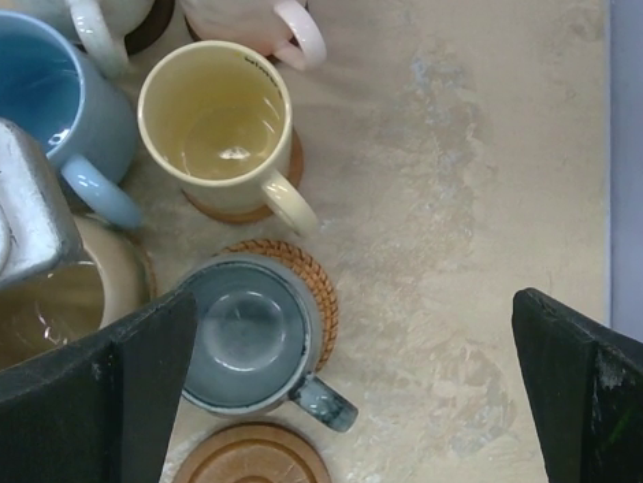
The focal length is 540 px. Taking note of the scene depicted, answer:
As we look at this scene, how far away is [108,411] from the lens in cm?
10.1

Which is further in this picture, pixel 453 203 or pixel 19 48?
pixel 453 203

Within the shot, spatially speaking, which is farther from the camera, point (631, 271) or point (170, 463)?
point (631, 271)

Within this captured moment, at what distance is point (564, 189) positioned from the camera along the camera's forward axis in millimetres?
406

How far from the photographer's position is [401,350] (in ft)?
1.258

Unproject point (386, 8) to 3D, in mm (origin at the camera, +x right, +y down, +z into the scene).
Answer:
(51, -181, 414)

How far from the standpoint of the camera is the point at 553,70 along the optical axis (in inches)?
16.42

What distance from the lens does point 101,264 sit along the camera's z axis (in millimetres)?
296

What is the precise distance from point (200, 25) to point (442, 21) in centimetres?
18.8

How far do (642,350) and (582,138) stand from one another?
1.195ft

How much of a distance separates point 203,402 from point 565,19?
1.302 ft

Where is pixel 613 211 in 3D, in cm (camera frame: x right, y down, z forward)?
(23.4, -2.4, 41.4)

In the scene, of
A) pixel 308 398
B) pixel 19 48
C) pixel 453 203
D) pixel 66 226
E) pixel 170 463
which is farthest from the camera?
pixel 453 203

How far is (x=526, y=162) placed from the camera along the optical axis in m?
0.406

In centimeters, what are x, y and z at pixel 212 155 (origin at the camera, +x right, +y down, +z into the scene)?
(-7.5, -6.0, 37.9)

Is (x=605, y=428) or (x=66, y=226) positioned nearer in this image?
(x=605, y=428)

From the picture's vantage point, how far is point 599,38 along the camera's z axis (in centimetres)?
42.3

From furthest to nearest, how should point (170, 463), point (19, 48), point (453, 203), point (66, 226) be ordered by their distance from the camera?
point (453, 203)
point (170, 463)
point (19, 48)
point (66, 226)

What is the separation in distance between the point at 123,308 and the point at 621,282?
1.190 ft

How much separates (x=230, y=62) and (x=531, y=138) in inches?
9.41

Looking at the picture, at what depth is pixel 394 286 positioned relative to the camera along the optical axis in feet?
1.275

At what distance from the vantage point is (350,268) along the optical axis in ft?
1.274

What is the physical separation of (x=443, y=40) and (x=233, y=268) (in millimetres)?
251
